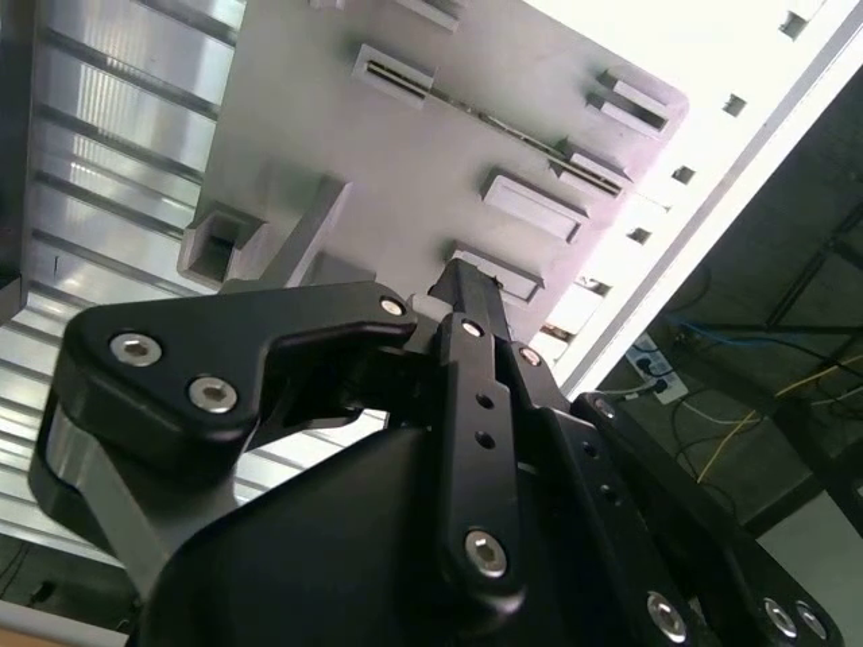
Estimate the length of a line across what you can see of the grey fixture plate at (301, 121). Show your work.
Real size ≈ 21.6 cm
Opposite edges: (232, 64), (619, 206)
Size in pixels = sqrt((619 - 232)^2 + (206 - 64)^2) = 412 px
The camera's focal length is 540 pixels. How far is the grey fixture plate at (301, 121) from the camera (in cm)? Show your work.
Depth = focal length * real size / size in pixels = 540 * 21.6 / 412 = 28.3 cm
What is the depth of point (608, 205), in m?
0.294
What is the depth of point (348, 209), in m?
0.301
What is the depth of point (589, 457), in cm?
9.4
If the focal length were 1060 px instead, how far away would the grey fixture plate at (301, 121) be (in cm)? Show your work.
Depth = focal length * real size / size in pixels = 1060 * 21.6 / 412 = 55.6 cm
